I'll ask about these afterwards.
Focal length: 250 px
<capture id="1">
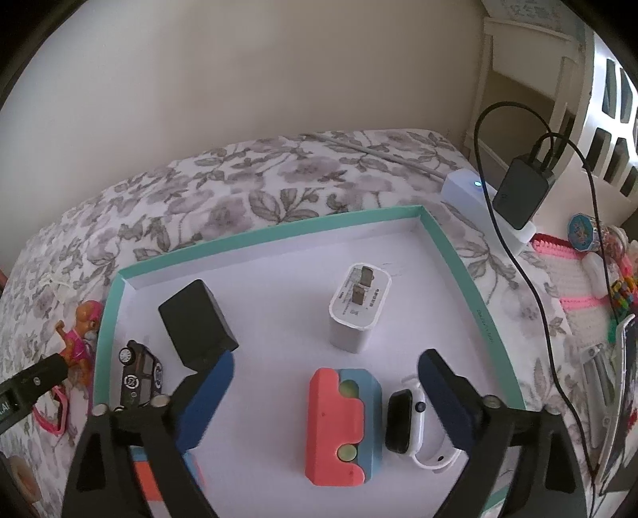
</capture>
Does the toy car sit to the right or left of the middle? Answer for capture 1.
left
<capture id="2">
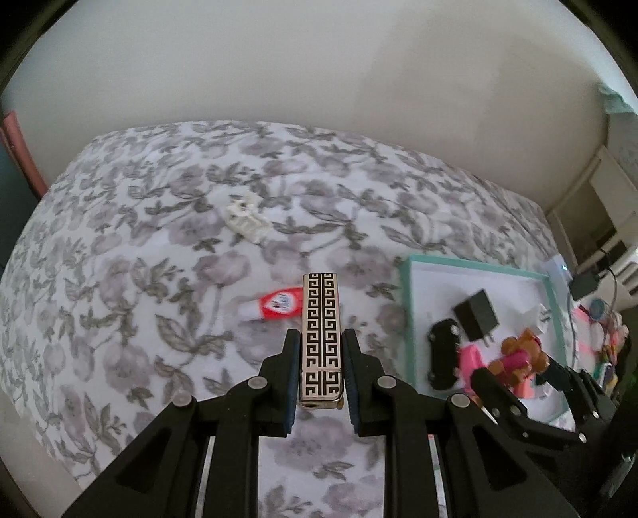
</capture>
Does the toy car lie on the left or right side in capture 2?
right
